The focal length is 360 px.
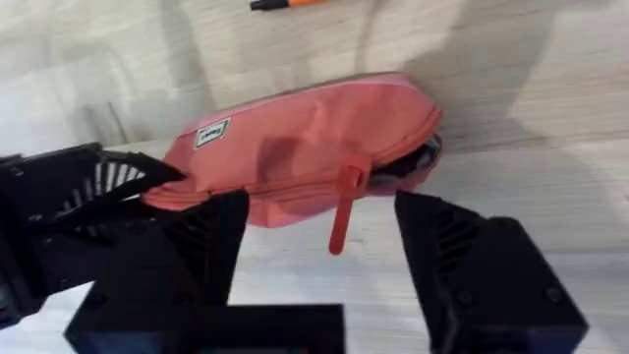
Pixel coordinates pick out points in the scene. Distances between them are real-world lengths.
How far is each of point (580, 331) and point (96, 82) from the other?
0.42m

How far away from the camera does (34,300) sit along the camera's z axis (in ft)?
0.71

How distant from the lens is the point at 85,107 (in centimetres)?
37.8

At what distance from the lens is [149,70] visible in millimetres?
338

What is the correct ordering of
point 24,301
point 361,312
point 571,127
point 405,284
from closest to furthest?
1. point 24,301
2. point 571,127
3. point 405,284
4. point 361,312

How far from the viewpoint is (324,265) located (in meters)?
0.35

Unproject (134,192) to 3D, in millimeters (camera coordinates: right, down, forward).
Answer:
(-128, 14, 249)

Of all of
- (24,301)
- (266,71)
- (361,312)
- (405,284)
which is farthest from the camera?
(361,312)

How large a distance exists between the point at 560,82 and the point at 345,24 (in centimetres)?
15.4

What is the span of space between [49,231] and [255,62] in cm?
19.0

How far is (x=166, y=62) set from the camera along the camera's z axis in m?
0.33

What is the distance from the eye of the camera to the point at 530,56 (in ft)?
0.79

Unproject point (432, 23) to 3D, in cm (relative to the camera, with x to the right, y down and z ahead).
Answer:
(8.0, -10.4, 25.2)

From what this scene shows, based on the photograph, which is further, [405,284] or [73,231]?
[405,284]

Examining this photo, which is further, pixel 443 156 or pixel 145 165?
pixel 443 156

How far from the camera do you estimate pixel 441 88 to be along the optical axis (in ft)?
0.87

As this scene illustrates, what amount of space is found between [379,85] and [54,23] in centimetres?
33.0

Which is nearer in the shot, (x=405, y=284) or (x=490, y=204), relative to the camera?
(x=490, y=204)

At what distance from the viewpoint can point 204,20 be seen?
304 mm

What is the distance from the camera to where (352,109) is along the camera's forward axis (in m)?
0.24

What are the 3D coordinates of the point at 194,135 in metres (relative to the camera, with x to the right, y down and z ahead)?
(-0.104, -0.031, 0.300)

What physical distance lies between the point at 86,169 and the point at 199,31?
15.0 centimetres

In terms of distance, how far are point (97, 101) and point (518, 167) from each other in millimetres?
396
